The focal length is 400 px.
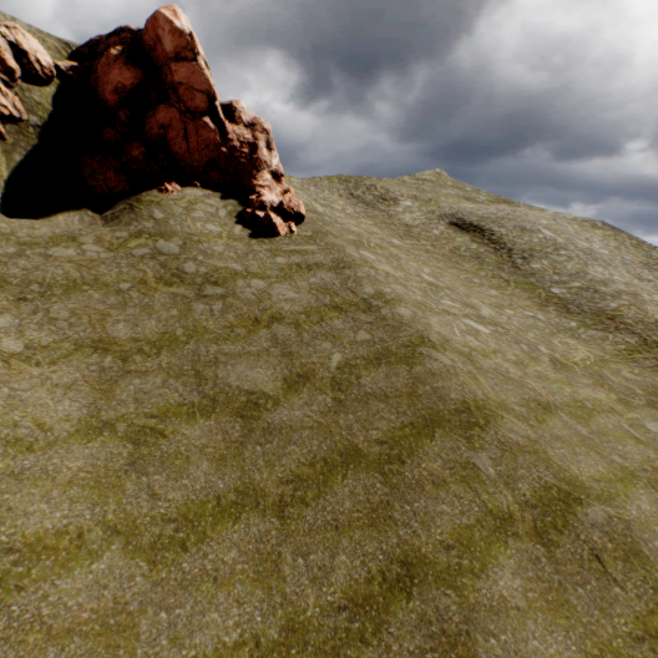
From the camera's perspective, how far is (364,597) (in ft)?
28.1

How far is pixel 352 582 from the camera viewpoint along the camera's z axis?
28.8 ft

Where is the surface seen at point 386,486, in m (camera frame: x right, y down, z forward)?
(1.55, 4.25, 10.63)

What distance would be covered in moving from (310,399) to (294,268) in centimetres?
760

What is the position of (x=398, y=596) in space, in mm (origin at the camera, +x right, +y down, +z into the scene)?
(1517, 5898, 8610)

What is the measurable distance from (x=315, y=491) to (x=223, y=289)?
9.09 metres

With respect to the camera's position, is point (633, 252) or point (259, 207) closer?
point (259, 207)

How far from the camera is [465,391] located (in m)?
13.6

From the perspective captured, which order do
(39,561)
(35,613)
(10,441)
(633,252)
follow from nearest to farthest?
(35,613) → (39,561) → (10,441) → (633,252)

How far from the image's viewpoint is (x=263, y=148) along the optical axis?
2367cm

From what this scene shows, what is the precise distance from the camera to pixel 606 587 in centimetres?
969

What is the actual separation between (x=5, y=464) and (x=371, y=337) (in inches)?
453

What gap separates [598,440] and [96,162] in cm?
2535

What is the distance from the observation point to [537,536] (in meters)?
10.3

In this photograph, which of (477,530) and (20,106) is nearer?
(477,530)

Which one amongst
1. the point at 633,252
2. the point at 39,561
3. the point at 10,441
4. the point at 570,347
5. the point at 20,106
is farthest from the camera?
the point at 633,252

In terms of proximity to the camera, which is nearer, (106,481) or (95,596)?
(95,596)

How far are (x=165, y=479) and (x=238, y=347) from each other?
526 centimetres

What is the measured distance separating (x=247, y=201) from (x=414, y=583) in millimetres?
20010

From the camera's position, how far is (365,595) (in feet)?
28.2

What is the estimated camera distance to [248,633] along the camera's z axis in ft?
25.3

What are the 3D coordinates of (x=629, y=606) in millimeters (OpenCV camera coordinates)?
(7105, 6568, 9422)

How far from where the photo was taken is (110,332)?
13236 mm
